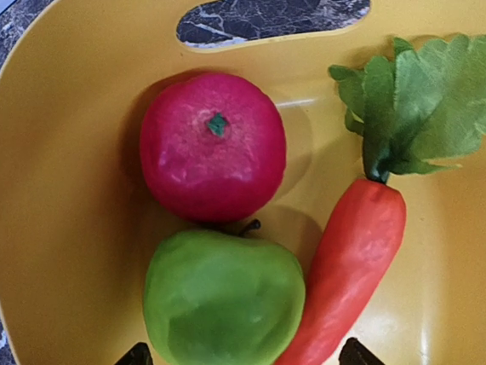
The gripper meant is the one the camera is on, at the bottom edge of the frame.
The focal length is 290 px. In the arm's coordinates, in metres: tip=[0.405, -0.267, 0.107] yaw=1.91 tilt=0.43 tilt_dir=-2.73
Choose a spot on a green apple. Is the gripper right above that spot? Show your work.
Green apple: pixel (224, 295)
Where the gripper would land: (248, 342)
Offset right in the image ≈ -0.008 m
Offset up in the image ≈ 0.020 m
Image right, in the arm's axes = (cos(yaw), sin(yaw)) = (cos(1.91), sin(1.91)) = (-0.333, 0.943)
Image up, in the arm's axes = (-sin(yaw), cos(yaw)) = (-0.943, -0.333)
Move = offset right × image right + offset up × image up = -0.008 × (-0.333, 0.943) + 0.020 × (-0.943, -0.333) = (-0.016, -0.014) m
Target = tip + move = (0.405, -0.267) + (-0.016, -0.014) = (0.389, -0.281) m
Length of the move = √((-0.016)² + (-0.014)²) = 0.021 m
Lined up (within 0.02 m)? 0.021 ≥ 0.02, so no
